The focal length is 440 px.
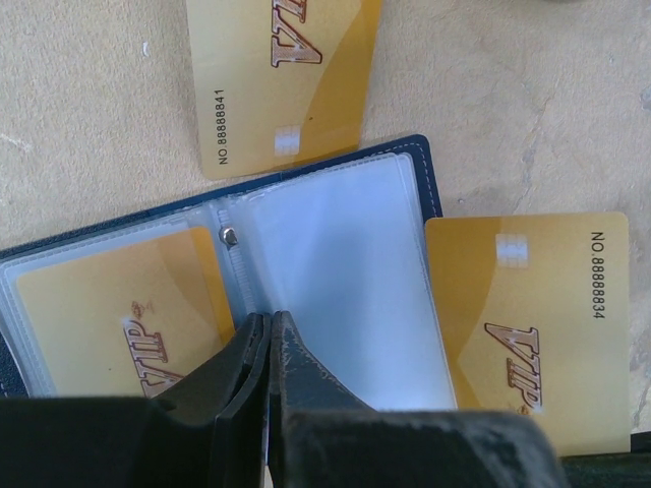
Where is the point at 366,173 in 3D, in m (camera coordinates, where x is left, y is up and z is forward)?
(-0.014, 0.024, 0.150)

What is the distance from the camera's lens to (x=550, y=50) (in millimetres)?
181

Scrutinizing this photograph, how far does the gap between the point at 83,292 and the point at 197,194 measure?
44mm

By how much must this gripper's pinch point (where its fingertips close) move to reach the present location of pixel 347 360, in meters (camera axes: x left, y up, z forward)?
(-0.026, -0.014, 0.007)

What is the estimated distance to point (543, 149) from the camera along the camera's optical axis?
18.8 cm

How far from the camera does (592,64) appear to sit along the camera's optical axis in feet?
0.624

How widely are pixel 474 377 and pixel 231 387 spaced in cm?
9.8

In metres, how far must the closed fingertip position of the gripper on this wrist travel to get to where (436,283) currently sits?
0.057

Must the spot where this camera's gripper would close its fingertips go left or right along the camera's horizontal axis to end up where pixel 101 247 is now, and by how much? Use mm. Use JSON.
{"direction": "left", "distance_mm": 47}

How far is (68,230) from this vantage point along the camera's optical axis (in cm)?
12.6

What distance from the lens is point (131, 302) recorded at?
125 millimetres

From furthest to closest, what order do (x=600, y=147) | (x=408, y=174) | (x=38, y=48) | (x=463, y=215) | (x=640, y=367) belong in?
(x=640, y=367)
(x=600, y=147)
(x=463, y=215)
(x=408, y=174)
(x=38, y=48)

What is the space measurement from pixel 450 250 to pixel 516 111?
2.98 inches

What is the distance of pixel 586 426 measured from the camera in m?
0.134

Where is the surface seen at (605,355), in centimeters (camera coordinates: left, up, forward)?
(-7.9, -3.1, 12.8)

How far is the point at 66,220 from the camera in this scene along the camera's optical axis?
0.126 m

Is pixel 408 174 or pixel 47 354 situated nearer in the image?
pixel 47 354

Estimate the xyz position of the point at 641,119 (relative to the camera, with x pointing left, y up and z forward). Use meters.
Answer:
(-0.141, 0.056, 0.205)

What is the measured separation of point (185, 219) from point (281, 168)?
35 mm

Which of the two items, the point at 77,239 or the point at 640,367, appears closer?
the point at 77,239

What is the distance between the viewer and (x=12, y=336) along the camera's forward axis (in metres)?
0.121

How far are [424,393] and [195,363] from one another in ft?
0.273

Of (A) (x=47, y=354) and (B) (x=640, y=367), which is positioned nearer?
(A) (x=47, y=354)

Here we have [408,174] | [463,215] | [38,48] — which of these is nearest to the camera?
[38,48]

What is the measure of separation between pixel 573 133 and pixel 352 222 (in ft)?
0.368

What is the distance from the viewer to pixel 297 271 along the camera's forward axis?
0.146 m

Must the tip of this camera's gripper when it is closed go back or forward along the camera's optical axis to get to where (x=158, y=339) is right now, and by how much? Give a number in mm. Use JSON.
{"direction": "back", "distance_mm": 19}
